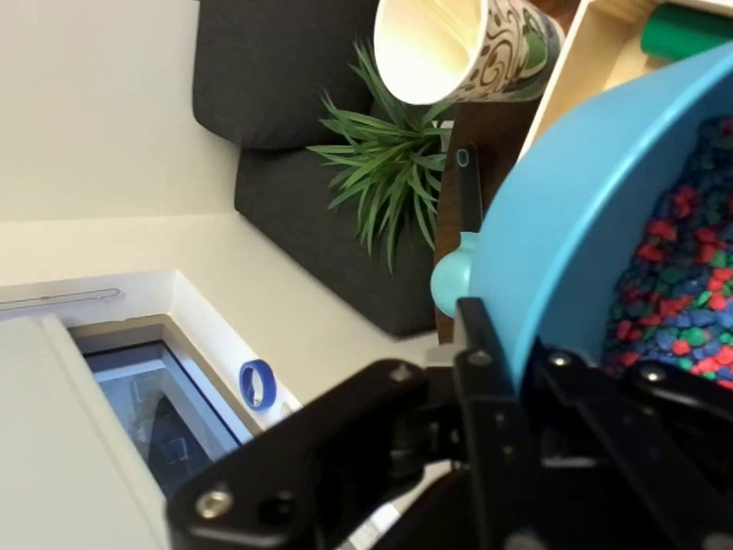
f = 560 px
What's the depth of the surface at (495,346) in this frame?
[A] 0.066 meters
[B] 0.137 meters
[B]

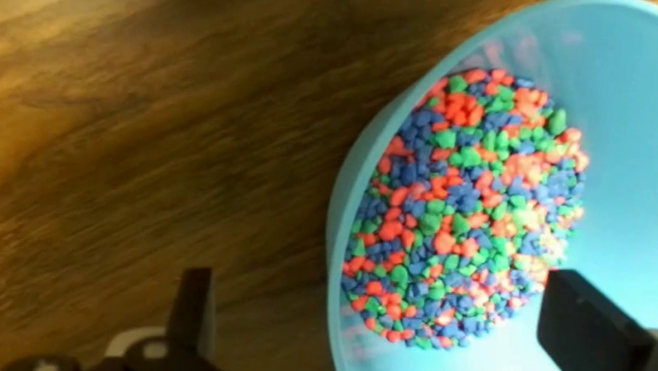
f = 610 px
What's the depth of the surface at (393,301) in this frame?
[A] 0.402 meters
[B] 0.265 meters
[B]

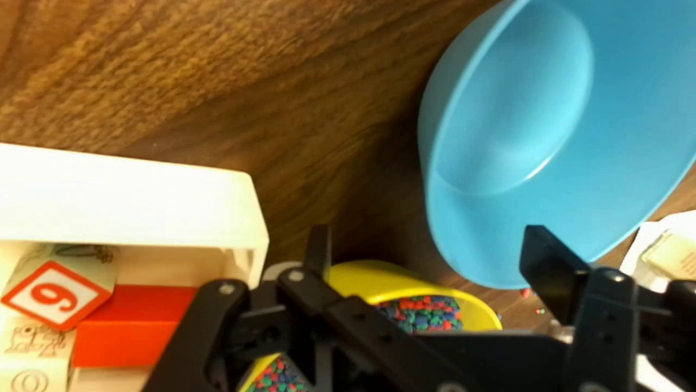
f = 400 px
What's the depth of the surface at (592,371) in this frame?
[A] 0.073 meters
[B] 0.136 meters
[A]

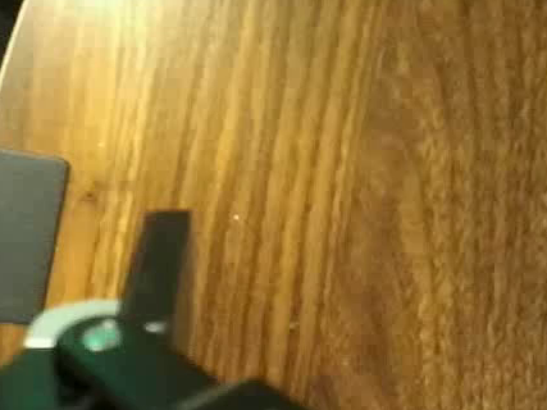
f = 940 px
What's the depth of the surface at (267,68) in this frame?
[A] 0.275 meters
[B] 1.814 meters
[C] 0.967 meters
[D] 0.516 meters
[A]

